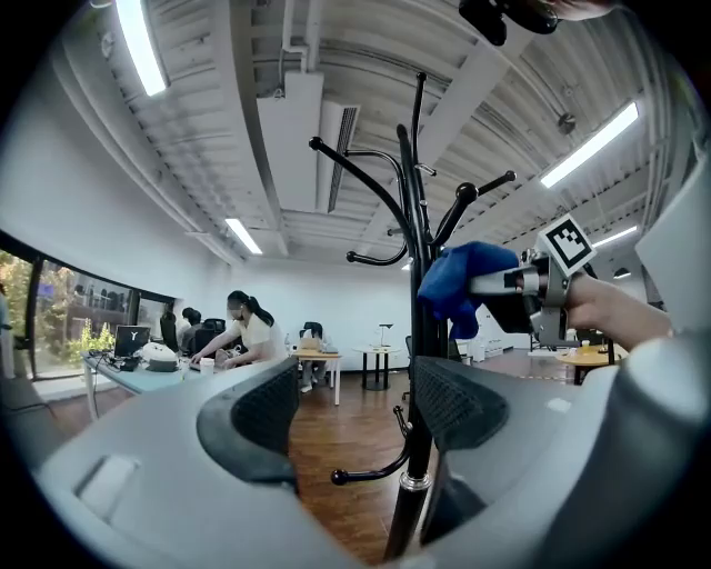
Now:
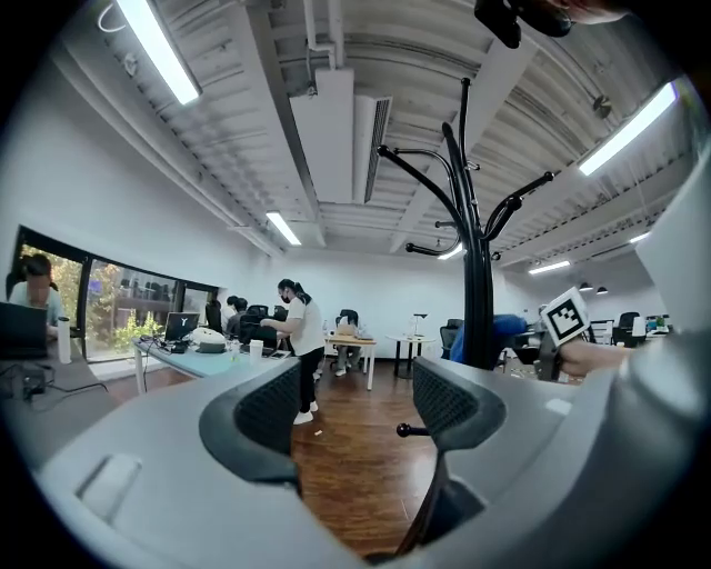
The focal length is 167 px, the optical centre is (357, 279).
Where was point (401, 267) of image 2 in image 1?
[366, 277]
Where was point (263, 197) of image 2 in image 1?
[225, 202]
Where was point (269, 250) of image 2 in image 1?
[229, 259]
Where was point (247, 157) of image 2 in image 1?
[210, 158]
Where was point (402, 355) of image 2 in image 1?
[369, 366]
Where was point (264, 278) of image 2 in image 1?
[223, 289]
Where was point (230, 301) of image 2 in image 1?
[185, 314]
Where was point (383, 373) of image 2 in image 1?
[351, 387]
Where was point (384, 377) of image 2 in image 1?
[352, 390]
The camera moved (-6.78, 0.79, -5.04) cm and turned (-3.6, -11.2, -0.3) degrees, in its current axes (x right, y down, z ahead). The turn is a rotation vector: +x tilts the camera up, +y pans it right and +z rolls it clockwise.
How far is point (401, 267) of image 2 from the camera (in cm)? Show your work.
Match in image 1: (366, 277)
Lens distortion: small
With the camera's turn undone = (366, 277) rotated by (3.6, 11.2, 0.3) degrees = (400, 266)
Disparity in x = 400 − 401 = -1 px, too small to triangulate
Depth by eye ≈ 391.0 cm
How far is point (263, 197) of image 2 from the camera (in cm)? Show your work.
Match in image 1: (225, 202)
Lens distortion: too large to triangulate
Depth by eye ≈ 259.4 cm
